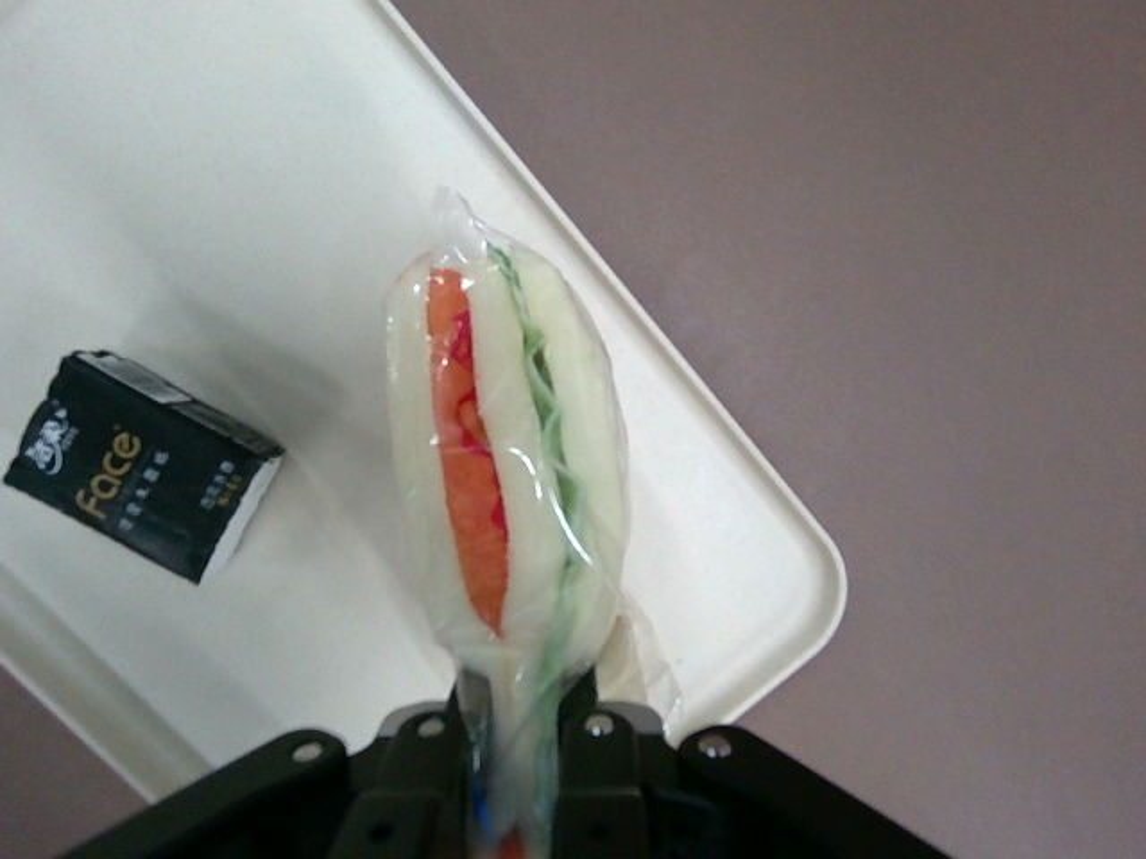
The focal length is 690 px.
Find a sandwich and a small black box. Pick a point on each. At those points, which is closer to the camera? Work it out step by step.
Sandwich: pixel (511, 476), depth ≈ 12.6 cm
Small black box: pixel (145, 487), depth ≈ 23.3 cm
Comparison: 12.6 < 23.3
Closer: sandwich
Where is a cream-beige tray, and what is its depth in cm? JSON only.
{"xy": [217, 217], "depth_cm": 25.3}
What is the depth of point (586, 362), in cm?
13.4
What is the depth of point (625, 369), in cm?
26.7
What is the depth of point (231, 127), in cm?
25.0
